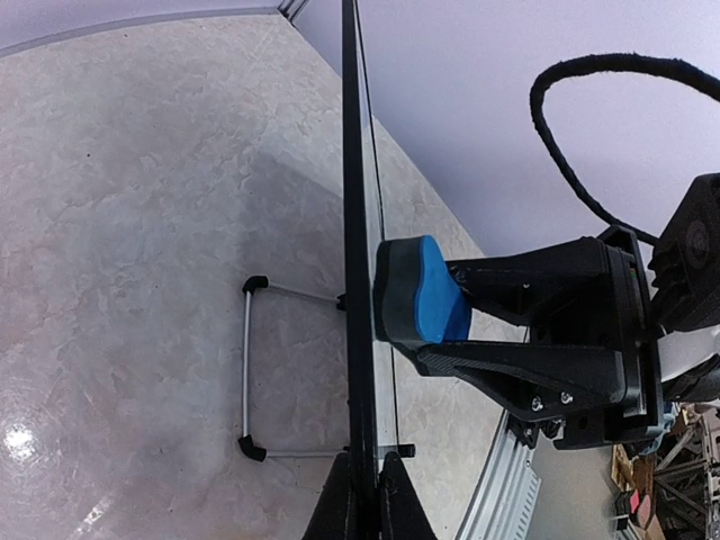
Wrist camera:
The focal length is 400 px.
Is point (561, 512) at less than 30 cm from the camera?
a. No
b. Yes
a.
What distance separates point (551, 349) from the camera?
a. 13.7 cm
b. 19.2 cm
a.
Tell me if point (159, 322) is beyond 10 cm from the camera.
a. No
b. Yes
b.
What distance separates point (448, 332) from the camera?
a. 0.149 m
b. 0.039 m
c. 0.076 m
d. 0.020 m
a.
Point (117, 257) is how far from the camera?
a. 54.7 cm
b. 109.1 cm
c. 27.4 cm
c.
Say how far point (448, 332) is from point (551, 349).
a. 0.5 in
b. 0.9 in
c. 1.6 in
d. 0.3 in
c.
